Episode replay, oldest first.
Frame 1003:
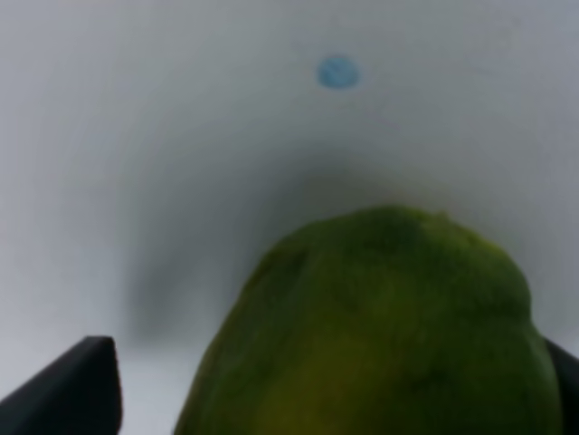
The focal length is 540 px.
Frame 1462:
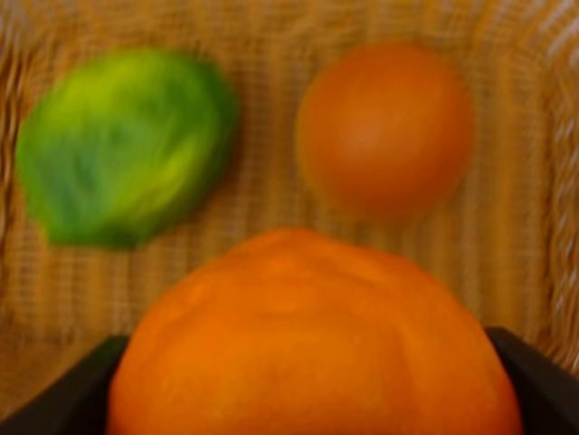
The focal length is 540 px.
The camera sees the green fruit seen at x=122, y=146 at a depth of 6.9 in.
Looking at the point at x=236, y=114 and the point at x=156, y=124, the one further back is the point at x=236, y=114.
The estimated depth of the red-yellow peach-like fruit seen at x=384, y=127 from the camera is 7.0 in.
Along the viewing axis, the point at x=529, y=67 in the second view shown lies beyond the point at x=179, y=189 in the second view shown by 1.8 in.
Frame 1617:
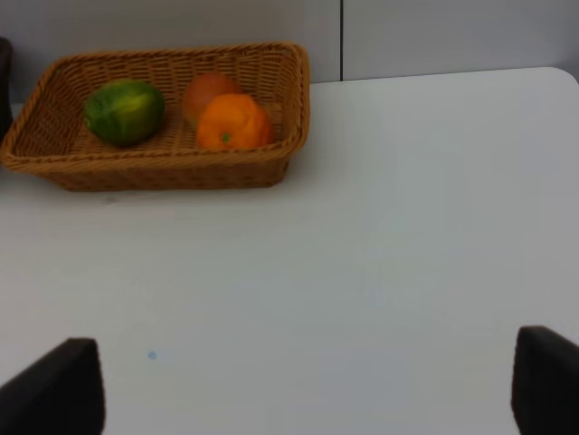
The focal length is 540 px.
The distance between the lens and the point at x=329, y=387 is 15.7 in.
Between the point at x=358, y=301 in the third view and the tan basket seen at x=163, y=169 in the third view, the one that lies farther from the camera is the tan basket seen at x=163, y=169 in the third view.
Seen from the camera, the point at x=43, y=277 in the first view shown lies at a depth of 5.4 in.
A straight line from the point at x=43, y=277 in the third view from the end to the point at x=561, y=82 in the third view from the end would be 5.0 in long.
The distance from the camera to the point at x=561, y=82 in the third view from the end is 4.4 in.
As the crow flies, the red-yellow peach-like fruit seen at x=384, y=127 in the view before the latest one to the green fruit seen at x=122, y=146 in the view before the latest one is 3.3 in.
